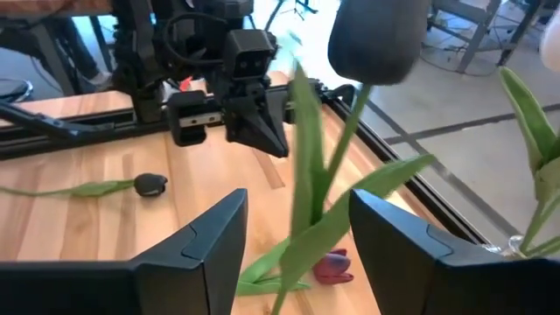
Can you confirm the long leaf at pixel (537, 131) lies to the right of the end effector? Format: JSON

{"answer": true}

Tell me the sideways offset of the maroon tulip at pixel (331, 267) relative to the end effector. Answer in cm. Format: JSON Use signs: + is left.

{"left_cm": -4.8}

Give me the depth of the maroon tulip at pixel (331, 267). Answer in cm. Format: JSON

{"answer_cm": 31.6}

